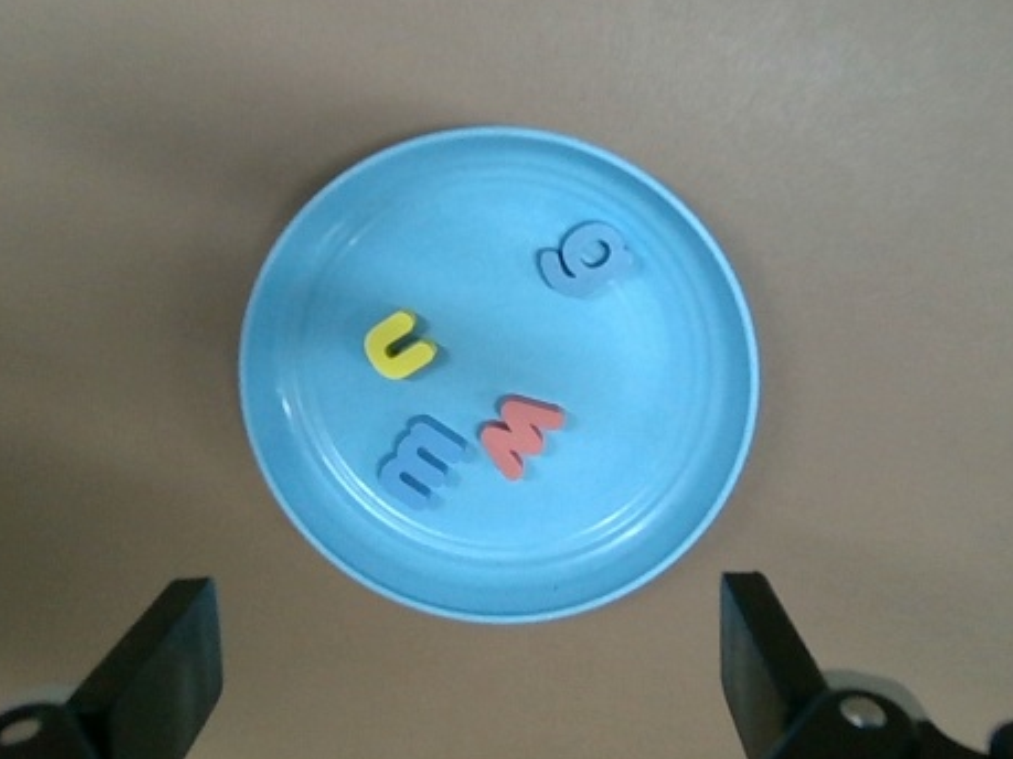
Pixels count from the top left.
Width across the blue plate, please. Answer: 19.6 cm
